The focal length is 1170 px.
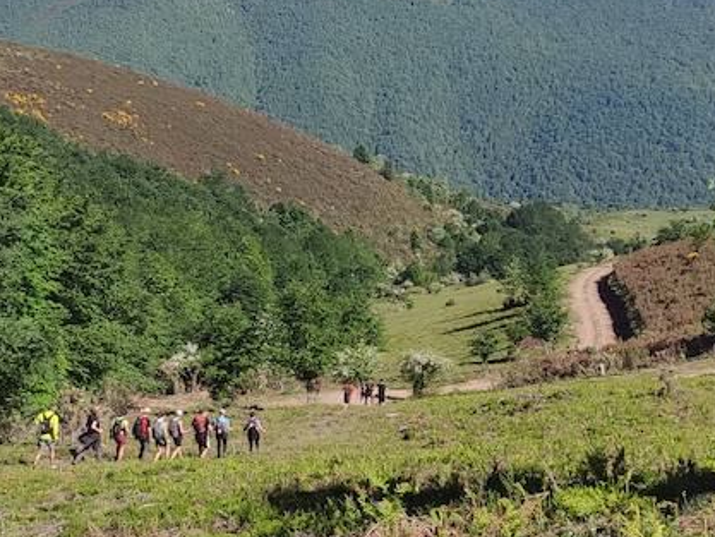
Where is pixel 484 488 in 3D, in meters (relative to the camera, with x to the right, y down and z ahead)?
(1.35, 2.36, 12.51)

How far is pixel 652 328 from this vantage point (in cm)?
7393

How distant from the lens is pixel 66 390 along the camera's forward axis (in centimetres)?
4587

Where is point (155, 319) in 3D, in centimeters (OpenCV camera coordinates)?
(-1128, 290, 6487)

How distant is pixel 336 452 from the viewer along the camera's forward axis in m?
28.3

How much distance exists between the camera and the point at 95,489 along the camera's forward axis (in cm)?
2010

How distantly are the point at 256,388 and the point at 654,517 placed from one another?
2328 inches

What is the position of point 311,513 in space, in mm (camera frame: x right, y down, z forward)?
(-556, 2910, 13800)

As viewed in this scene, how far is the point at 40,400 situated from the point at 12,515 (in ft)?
82.2

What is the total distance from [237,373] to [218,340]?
2.46 m

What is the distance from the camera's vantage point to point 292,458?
2367 cm

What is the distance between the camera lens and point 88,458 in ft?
94.6

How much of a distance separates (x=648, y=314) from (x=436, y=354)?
14.6 m

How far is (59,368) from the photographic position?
45.6 metres

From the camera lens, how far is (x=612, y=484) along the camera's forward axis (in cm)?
1112

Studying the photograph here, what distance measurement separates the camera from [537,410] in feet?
119
